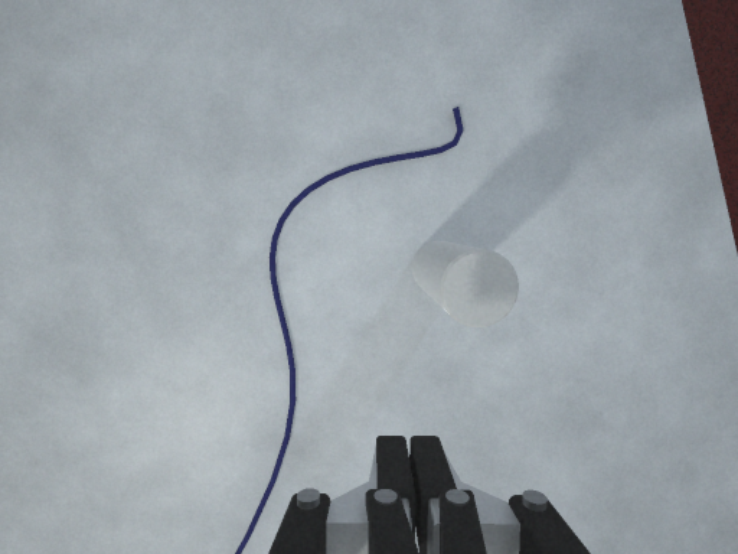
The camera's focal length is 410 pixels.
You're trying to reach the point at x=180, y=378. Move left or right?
left
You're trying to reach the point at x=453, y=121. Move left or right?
right
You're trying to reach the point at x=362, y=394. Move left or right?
left
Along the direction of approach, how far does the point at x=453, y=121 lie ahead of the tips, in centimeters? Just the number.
13.9
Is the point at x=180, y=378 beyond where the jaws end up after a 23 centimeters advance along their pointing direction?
No
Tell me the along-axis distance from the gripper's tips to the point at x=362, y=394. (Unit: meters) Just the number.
0.144
